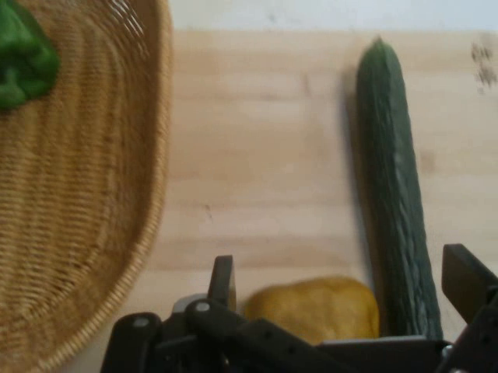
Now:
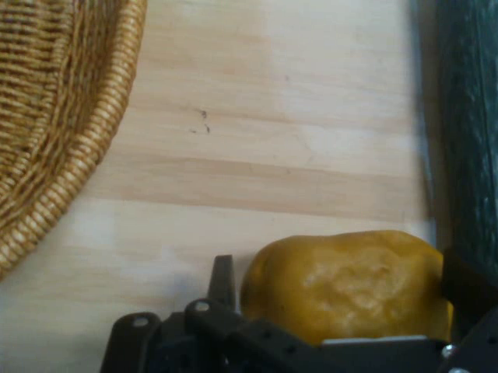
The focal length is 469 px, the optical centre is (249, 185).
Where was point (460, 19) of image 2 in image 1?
[369, 128]
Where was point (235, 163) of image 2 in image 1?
[231, 238]
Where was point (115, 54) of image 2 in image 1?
[153, 194]
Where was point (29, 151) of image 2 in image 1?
[98, 248]
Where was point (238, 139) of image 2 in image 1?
[232, 222]
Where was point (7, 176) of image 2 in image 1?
[87, 265]
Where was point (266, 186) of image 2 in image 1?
[253, 252]
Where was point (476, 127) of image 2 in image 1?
[385, 200]
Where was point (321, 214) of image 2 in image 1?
[292, 267]
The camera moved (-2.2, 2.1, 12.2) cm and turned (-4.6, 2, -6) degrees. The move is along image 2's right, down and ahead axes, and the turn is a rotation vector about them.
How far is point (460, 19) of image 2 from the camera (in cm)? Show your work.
Match in image 1: (369, 128)
Lens distortion: small
Without the rotation = (369, 128) rotated by (4.6, -2, 6) degrees = (360, 102)
Shift in x = 360 - 460 = -100 px
Pixels from centre = 360 - 249 = 111 px
Depth = (focal length * move right - pixels from centre * move ahead) / shift = (469 * (-2.2) - 111 * 12.2) / (-100) = (-1031.8 - 1354.2) / (-100) = -2386 / (-100) = 23.9 cm
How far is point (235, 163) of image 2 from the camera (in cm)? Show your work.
Match in image 1: (231, 238)
Lens distortion: small
Without the rotation = (231, 238) rotated by (4.6, -2, 6) degrees = (211, 197)
Shift in y = 197 - 163 = 34 px
Pixels from centre = 197 - 185 = 12 px
Depth = (focal length * move down - pixels from centre * move ahead) / shift = (469 * 2.1 - 12 * 12.2) / 34 = (984.9 - 146.4) / 34 = 838.5 / 34 = 24.7 cm
